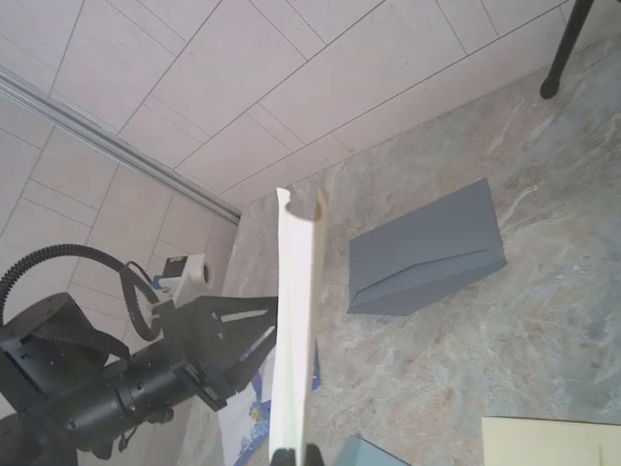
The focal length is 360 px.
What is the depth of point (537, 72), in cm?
46.7
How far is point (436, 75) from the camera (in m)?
0.506
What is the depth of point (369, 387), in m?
0.487
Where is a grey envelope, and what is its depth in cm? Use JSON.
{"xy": [433, 250], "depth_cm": 48.7}
